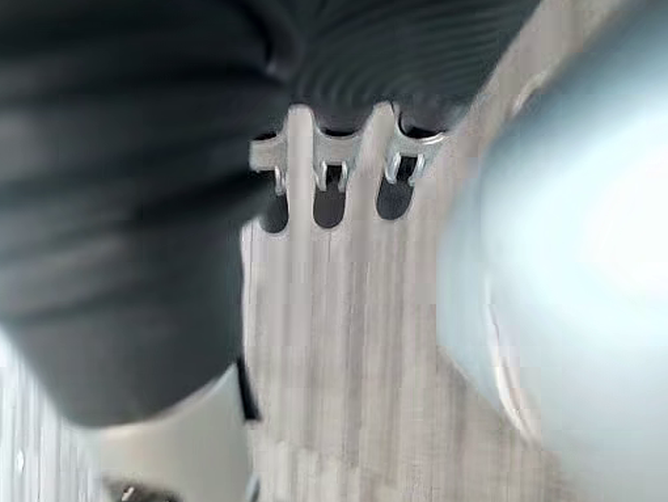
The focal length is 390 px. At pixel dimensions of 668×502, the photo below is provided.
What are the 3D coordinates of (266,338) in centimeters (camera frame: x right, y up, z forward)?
(-13.1, -17.0, 75.8)

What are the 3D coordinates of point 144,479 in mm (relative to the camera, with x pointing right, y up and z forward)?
(-29, -35, 59)

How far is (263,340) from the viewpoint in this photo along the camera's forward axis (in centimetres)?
76.1

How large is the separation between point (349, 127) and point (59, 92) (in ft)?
0.34

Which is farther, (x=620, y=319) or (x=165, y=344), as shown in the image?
(x=620, y=319)

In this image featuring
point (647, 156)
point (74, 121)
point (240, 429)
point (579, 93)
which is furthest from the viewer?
point (579, 93)

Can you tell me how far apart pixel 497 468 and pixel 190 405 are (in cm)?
62.0

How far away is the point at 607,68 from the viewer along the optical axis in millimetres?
180

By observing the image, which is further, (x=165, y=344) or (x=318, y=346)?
(x=318, y=346)

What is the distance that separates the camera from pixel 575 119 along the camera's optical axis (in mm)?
168

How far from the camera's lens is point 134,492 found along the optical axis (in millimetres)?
59

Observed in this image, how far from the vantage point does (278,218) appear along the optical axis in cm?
16.5

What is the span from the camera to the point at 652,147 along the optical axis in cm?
13.5

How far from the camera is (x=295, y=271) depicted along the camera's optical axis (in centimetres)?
73.1

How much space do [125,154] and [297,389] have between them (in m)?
0.73

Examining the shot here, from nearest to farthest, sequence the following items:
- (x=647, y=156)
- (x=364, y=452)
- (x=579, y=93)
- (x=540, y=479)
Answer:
(x=647, y=156) → (x=579, y=93) → (x=540, y=479) → (x=364, y=452)

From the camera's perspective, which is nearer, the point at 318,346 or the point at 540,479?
the point at 540,479

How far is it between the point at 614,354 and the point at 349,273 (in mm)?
527

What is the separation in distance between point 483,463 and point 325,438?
257mm

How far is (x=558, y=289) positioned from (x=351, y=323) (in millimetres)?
517

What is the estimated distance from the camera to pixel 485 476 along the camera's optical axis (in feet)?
1.86

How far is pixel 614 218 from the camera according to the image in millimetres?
145

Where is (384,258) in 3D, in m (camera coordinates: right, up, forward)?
(0.080, -0.013, 0.650)
